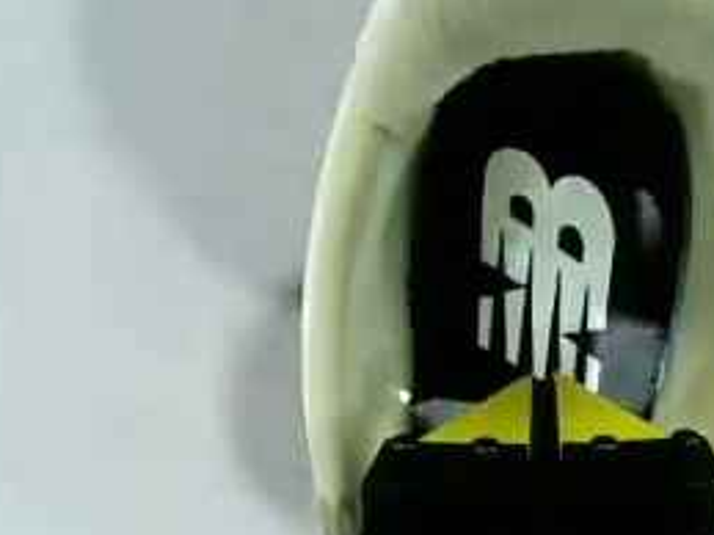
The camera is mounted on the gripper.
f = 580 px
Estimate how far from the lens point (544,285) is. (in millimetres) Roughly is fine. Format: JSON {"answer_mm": 117}
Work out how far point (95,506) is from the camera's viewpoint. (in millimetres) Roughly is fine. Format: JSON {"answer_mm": 211}
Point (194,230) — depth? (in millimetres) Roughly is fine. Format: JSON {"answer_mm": 174}
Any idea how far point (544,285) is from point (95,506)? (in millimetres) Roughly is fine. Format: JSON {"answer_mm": 203}
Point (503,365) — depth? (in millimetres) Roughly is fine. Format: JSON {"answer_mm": 123}
